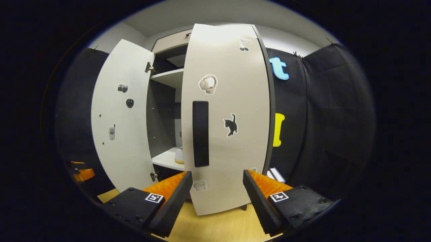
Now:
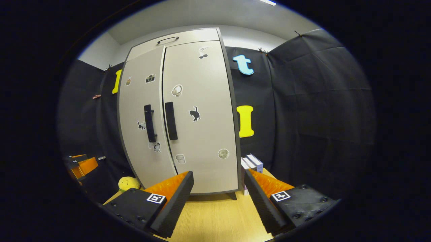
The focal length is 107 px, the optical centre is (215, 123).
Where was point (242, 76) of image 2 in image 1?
[277, 80]
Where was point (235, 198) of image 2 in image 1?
[244, 209]
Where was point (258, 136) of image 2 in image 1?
[286, 147]
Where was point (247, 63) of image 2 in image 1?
[283, 67]
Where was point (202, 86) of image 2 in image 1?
[243, 91]
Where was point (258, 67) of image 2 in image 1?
[293, 72]
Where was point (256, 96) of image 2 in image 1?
[289, 105]
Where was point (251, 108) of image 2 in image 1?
[282, 116]
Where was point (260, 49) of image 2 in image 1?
[294, 53]
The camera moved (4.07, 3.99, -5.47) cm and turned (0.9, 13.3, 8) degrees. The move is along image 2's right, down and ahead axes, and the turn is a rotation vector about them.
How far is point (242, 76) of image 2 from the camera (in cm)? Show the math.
Match in image 1: (277, 80)
Lens distortion: too large to triangulate
Depth by eye ≈ 85.8 cm
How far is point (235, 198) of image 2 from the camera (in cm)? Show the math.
Match in image 1: (244, 209)
Lens distortion: too large to triangulate
Depth by eye ≈ 45.2 cm
